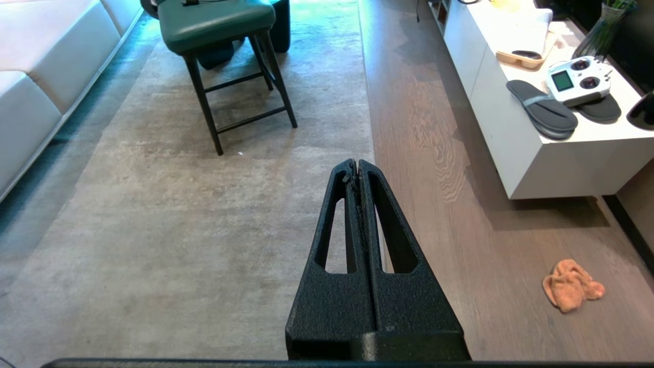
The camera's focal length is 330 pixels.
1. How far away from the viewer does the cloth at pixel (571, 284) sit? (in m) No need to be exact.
Looks like 1.08 m.
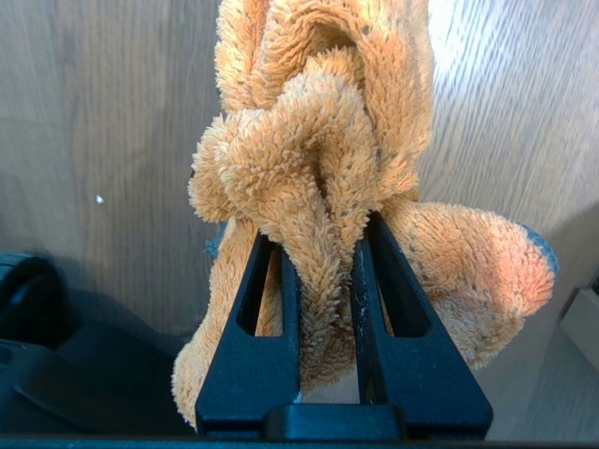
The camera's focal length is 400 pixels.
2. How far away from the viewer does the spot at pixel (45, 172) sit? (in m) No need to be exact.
Looks like 0.45 m.
